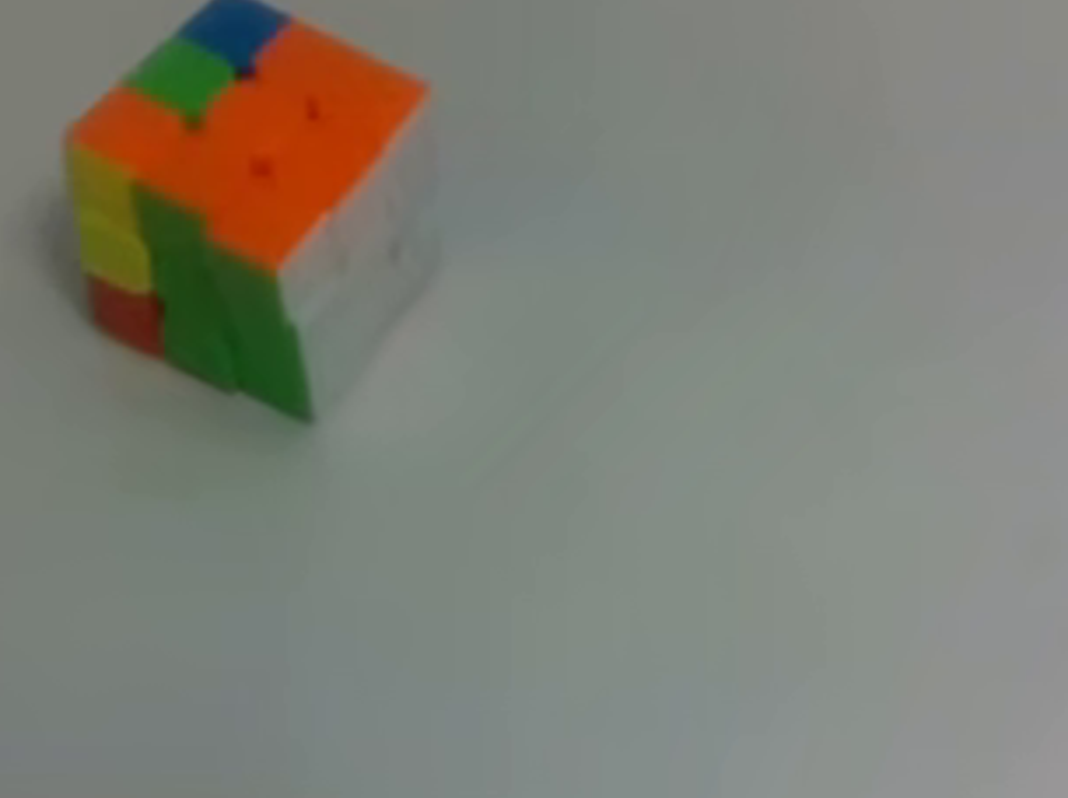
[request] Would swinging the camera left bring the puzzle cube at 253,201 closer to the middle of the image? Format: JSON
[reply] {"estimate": "yes"}
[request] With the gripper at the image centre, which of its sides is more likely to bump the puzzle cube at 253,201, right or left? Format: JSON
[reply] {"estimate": "left"}
